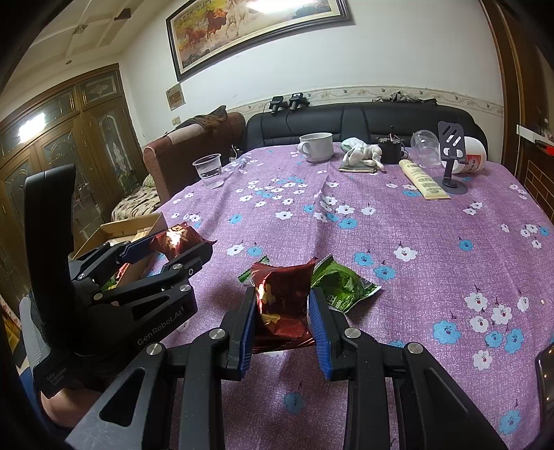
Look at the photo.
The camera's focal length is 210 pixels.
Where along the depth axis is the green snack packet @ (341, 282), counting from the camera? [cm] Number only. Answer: 17.7
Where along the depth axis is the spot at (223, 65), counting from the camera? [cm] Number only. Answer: 149.8
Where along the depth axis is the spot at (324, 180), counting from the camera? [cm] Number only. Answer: 40.0
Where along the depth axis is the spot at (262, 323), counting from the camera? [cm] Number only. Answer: 10.3
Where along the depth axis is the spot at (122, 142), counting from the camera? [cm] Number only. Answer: 232.3
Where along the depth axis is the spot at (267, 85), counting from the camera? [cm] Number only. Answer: 151.7
